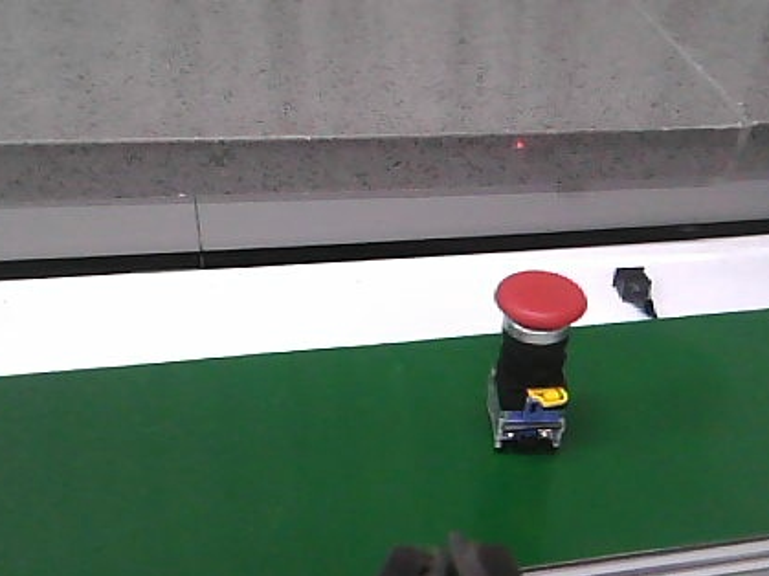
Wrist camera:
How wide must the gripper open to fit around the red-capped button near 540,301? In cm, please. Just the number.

4

